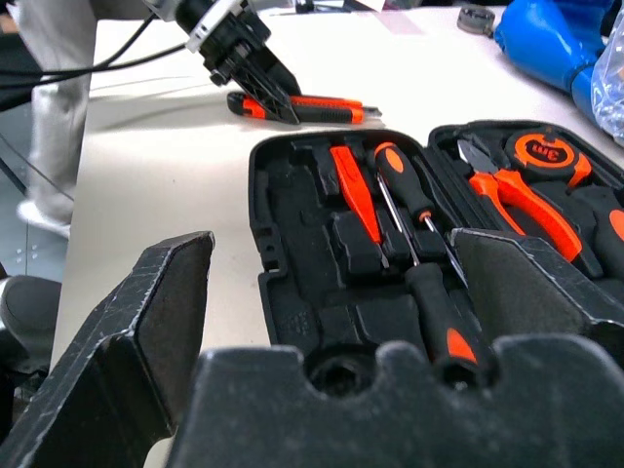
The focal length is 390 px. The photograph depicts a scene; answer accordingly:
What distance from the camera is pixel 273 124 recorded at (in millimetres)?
354

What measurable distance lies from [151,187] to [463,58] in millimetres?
417

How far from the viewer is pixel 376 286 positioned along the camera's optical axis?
0.723ft

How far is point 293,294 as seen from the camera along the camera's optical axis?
20.4 centimetres

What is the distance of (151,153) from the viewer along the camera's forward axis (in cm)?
31.3

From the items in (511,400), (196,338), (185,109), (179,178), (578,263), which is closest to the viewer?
(511,400)

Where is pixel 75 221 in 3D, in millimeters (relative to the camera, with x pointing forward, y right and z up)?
(256, -156, 7)

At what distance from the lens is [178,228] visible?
0.846 feet

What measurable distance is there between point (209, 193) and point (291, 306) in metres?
0.127

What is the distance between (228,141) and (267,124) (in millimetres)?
44

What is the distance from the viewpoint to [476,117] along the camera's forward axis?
0.381 metres

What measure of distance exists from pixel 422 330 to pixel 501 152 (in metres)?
0.176

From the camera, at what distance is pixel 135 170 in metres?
0.297

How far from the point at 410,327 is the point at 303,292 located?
60 mm

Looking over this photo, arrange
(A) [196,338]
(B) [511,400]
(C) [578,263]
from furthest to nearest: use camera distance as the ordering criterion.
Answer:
(C) [578,263], (A) [196,338], (B) [511,400]

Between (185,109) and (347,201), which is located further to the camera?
(185,109)

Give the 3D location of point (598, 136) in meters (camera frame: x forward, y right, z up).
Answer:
(0.367, 0.277, 0.092)

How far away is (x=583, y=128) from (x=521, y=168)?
0.164 meters

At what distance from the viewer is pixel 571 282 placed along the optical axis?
6.3 centimetres

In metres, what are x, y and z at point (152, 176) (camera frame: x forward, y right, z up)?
(0.293, -0.118, 0.042)

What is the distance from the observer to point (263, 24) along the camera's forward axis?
1.001ft

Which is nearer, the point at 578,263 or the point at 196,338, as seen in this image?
the point at 196,338

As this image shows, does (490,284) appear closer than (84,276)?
Yes
